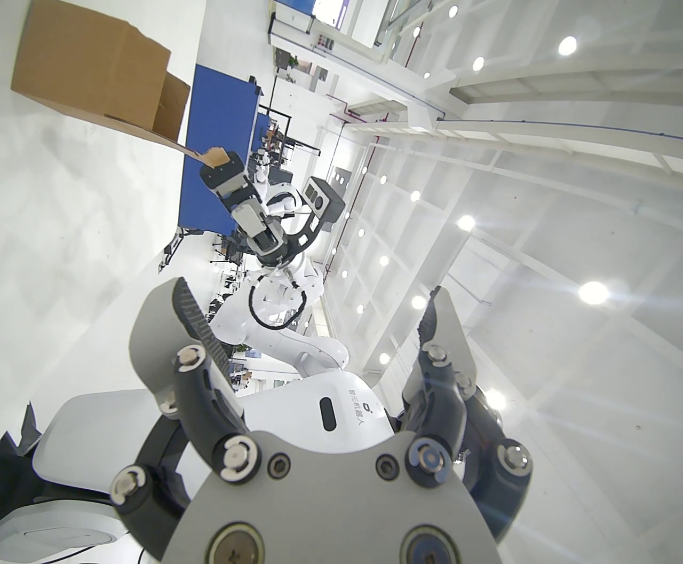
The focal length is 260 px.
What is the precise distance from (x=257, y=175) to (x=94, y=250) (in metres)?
2.11

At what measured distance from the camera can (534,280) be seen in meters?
3.80

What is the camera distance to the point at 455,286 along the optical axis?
16.595ft

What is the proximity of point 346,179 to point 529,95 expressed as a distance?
18.312ft

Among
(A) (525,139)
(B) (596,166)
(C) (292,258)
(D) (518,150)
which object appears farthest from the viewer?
(D) (518,150)

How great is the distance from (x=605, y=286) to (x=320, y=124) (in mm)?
8015

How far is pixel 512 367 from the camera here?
3.86m

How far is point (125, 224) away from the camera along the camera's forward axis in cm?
43.4

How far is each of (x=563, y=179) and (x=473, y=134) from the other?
1.88 m

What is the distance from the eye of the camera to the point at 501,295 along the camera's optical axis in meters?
4.22

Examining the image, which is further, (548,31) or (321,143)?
(321,143)

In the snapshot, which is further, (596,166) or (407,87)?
(407,87)

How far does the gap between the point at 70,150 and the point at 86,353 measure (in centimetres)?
238.3

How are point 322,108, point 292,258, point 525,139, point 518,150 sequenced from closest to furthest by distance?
point 292,258, point 525,139, point 518,150, point 322,108

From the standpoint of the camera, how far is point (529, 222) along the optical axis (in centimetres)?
398.2

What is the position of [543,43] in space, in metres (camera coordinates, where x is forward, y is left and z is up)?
(3.325, -3.122, 3.622)

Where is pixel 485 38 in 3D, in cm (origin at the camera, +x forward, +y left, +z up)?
(435.0, -284.5, 467.0)

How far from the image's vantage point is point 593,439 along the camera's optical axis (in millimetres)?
2778

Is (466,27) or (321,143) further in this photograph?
(321,143)

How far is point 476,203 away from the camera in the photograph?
4985 millimetres

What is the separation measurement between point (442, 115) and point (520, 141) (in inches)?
90.33

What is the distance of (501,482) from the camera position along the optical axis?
0.07 m

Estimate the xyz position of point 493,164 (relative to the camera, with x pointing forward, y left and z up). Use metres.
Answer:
(4.658, -3.030, 2.340)
